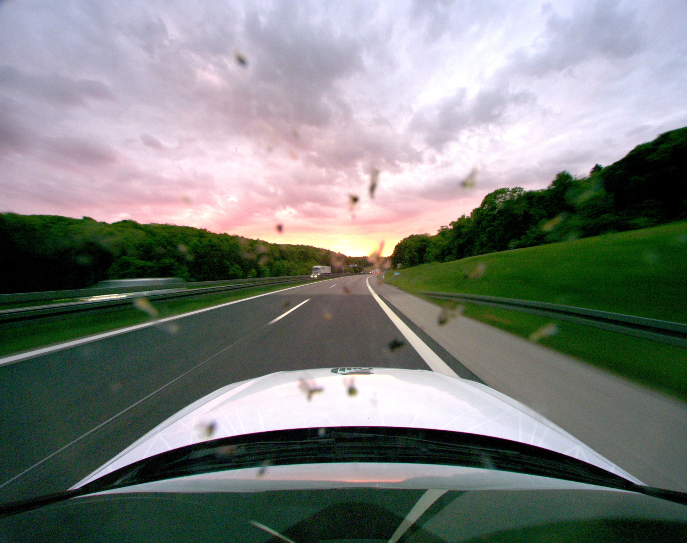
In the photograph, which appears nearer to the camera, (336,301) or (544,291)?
(544,291)

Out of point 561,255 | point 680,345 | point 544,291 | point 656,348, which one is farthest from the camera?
point 561,255

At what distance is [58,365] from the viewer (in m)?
4.57

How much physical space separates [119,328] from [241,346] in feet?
15.2

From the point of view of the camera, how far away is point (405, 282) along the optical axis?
2729cm

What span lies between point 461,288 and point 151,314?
15087 mm

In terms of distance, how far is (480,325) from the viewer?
7.05 meters

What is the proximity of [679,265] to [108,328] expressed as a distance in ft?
49.5

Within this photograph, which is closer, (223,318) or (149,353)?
(149,353)

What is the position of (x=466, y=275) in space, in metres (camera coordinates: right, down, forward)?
(7.35, 0.36, 16.00)

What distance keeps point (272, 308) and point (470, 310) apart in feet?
26.5

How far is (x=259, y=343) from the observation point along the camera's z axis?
5.82 m

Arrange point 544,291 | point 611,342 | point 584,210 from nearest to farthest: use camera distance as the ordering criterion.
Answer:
point 611,342, point 544,291, point 584,210

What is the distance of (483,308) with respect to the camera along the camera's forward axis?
813 centimetres

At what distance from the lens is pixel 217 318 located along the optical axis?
919 cm

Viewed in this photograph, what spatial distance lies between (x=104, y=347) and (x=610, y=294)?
12443 mm

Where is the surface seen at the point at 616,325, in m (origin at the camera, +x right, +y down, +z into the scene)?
(4.23, 0.86, 4.06)

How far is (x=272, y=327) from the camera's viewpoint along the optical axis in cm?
737

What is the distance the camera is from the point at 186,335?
7000 millimetres

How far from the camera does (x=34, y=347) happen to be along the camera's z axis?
5456 millimetres

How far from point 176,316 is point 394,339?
843cm

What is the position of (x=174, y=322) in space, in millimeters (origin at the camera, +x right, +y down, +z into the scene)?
(-5688, 1695, 8389)

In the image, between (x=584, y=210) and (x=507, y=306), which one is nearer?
(x=507, y=306)
